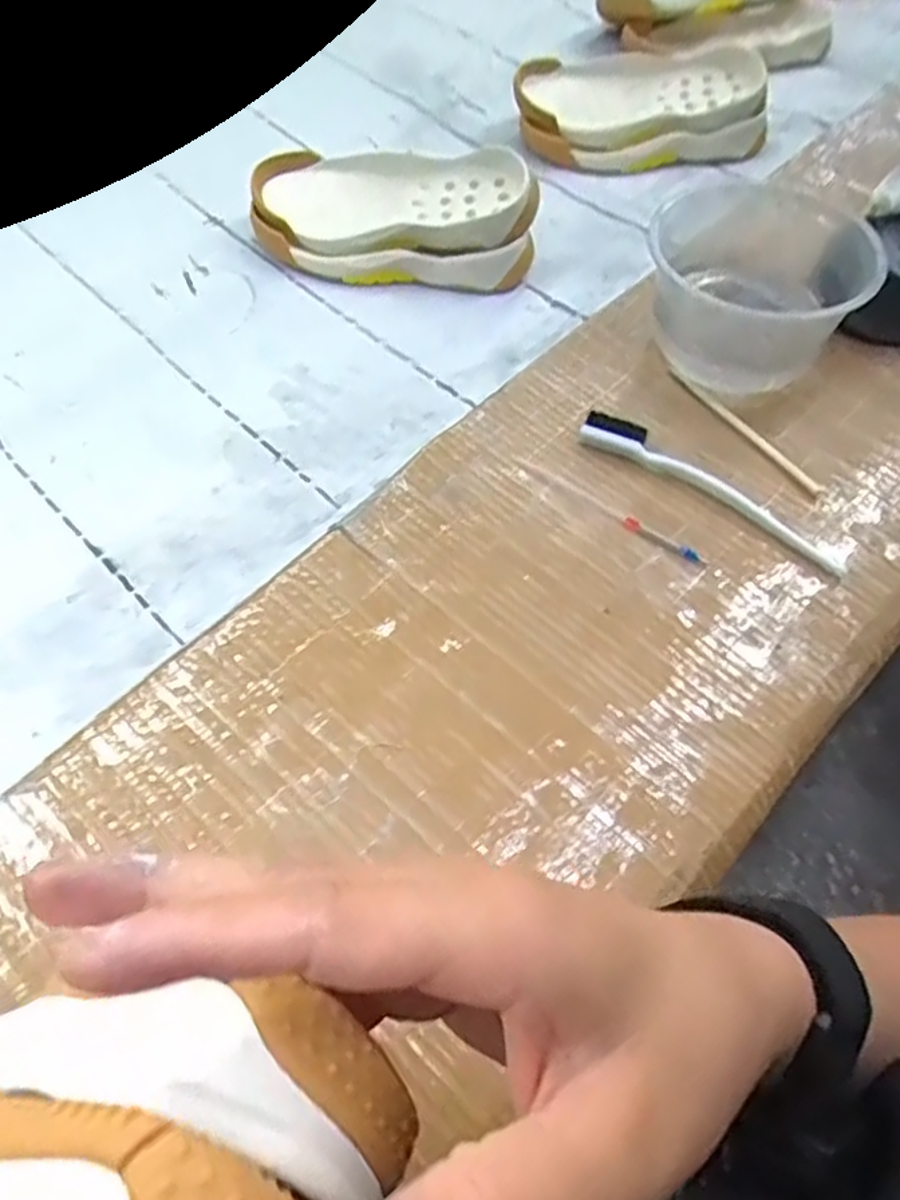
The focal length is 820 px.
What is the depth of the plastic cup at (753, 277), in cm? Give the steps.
Edges: (653, 274), (887, 274)
Real size across the view ≈ 15.0 cm
Apparent size = 887 − 653 = 234 px
Distance from the camera = focal length × real size ÷ apparent size = 820 × 15.0 ÷ 234 = 52.6 cm
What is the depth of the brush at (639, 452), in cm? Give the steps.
Edges: (582, 424), (843, 564)
Real size across the view ≈ 17.2 cm
Apparent size = √((843 − 582)² + (564 − 424)²) = 296 px
Distance from the camera = focal length × real size ÷ apparent size = 820 × 17.2 ÷ 296 = 47.6 cm
